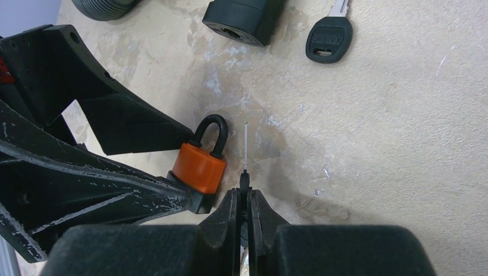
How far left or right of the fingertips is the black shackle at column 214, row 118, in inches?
1 in to the left

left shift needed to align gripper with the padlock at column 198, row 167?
yes

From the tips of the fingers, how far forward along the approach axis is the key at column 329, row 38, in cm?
around 7 cm

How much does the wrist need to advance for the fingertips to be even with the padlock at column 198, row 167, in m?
around 0.04 m

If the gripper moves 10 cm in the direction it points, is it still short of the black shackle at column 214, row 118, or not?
no

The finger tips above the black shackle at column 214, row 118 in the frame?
no

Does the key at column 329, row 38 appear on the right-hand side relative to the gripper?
yes

